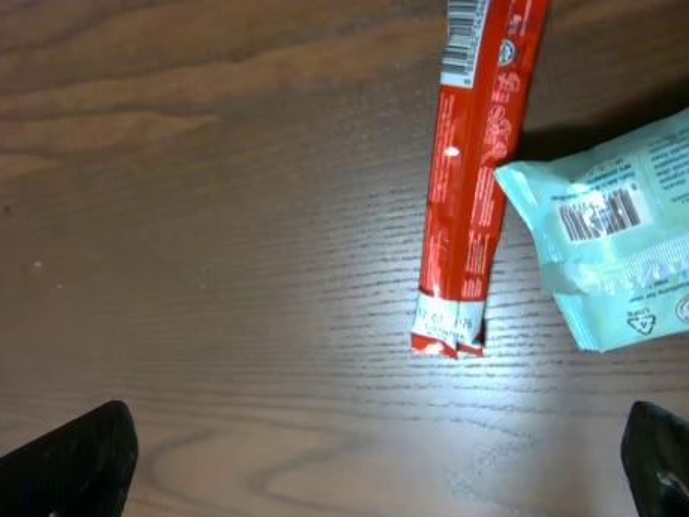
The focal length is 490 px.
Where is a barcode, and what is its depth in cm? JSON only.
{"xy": [602, 215], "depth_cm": 15.8}
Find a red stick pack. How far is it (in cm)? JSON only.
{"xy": [495, 27], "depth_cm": 15.6}
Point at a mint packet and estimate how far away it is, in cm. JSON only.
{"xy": [688, 219], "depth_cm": 15.1}
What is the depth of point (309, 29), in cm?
18.6
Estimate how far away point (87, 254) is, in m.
0.28
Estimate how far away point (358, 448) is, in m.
0.27
